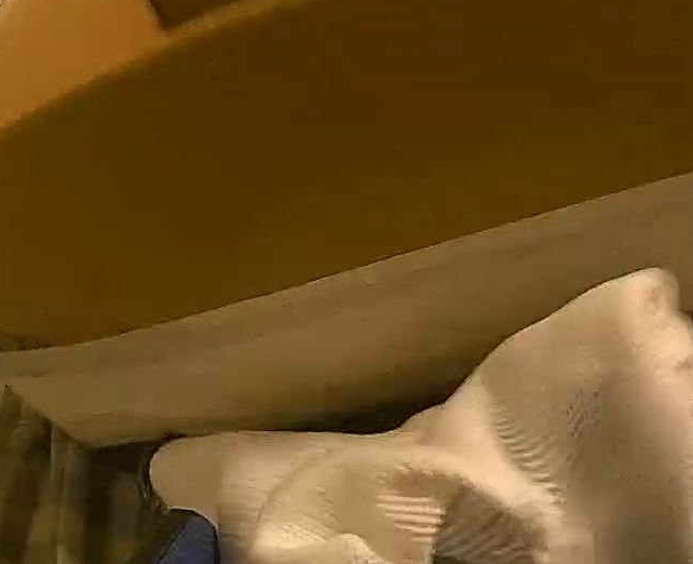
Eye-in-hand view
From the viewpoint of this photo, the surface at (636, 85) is 8.2 cm away.
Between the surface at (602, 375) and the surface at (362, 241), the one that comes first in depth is the surface at (602, 375).
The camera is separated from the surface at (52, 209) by 9.4 cm.
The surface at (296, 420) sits 13.2 cm from the camera.
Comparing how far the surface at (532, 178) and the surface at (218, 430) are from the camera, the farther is the surface at (218, 430).
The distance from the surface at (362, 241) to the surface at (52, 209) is 4.8 cm.
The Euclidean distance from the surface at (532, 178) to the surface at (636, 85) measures 2.0 cm.
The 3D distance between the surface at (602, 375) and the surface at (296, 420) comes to 7.0 cm.
